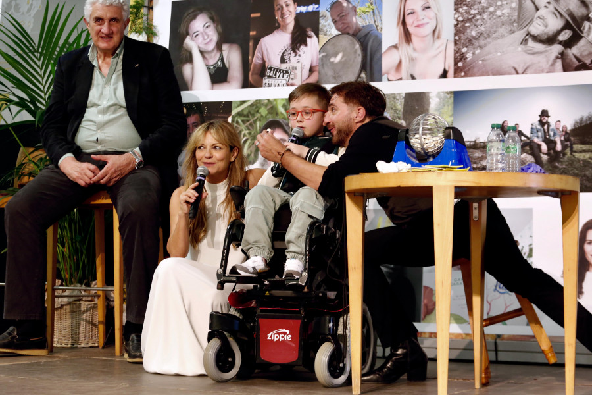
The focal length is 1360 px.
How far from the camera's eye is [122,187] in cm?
670

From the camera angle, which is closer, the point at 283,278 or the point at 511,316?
the point at 283,278

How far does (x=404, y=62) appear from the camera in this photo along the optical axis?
23.7ft

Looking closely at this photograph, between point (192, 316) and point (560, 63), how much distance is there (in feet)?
7.55

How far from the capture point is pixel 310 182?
18.0 feet

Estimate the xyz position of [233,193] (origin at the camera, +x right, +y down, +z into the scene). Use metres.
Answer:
(-0.26, -0.02, 5.71)

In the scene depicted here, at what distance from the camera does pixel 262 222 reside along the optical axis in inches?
210

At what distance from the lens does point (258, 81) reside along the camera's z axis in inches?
306

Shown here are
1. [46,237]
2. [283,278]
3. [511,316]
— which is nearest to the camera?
[283,278]

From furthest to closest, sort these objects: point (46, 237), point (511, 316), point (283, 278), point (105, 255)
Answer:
point (105, 255)
point (46, 237)
point (511, 316)
point (283, 278)

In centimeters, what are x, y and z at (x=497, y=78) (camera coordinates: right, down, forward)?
(102, -60, 691)

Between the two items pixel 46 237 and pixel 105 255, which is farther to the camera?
pixel 105 255

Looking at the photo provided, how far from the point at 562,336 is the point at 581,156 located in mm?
885

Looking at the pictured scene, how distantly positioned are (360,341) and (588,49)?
2711 millimetres

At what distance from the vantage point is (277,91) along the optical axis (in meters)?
7.70

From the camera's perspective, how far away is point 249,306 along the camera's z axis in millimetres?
5516

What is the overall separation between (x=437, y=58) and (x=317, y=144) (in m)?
1.20

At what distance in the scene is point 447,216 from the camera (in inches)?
159

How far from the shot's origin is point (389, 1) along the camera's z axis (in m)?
7.36

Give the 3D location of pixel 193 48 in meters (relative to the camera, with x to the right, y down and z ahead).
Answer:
(-0.60, -0.88, 8.05)

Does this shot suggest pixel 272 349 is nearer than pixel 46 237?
Yes

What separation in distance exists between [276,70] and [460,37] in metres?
1.18

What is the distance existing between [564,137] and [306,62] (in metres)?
1.64
